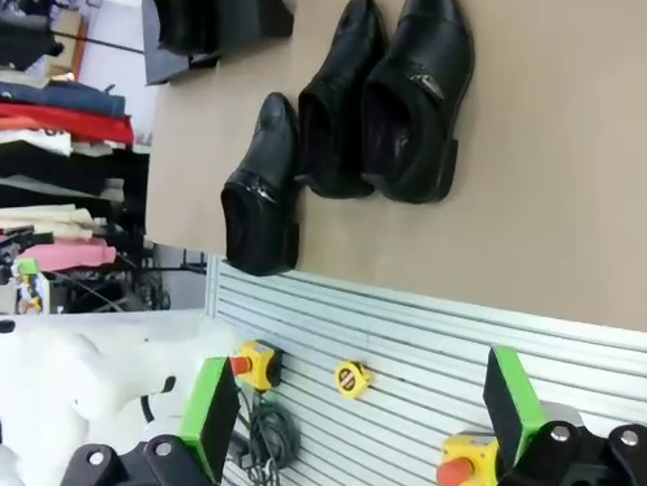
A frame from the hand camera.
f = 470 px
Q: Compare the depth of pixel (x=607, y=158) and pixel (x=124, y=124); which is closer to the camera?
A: Pretty sure it's pixel (x=607, y=158).
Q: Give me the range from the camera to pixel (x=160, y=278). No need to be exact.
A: The camera is 3335 millimeters from pixel (x=160, y=278).
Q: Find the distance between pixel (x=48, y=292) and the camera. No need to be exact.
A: Around 3300 millimeters.
